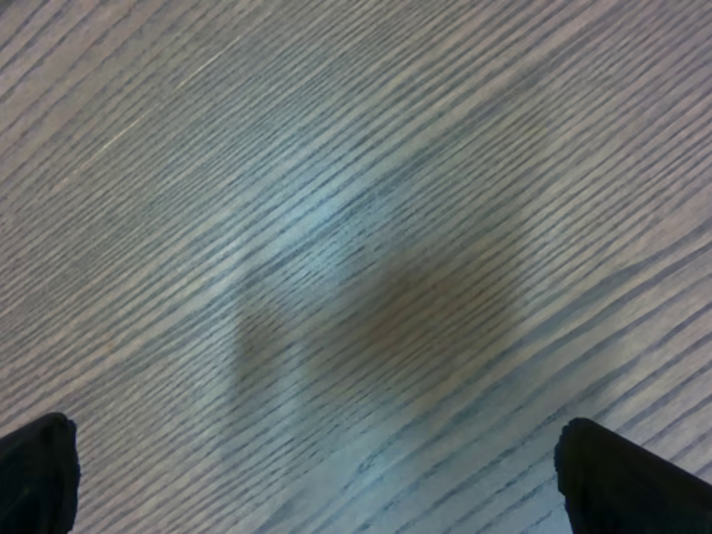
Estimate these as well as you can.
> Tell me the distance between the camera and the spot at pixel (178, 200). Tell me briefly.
Depth: 20.2 centimetres.
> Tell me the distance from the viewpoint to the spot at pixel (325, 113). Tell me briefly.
I'd say 19.8 centimetres.
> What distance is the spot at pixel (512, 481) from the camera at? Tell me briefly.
Close to 19.6 centimetres.
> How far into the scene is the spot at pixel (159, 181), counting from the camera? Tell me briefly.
It's about 20.2 centimetres away.
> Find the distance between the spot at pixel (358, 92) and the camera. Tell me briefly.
Close to 19.7 centimetres.
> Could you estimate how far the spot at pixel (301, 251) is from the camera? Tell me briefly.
About 19.9 centimetres from the camera.
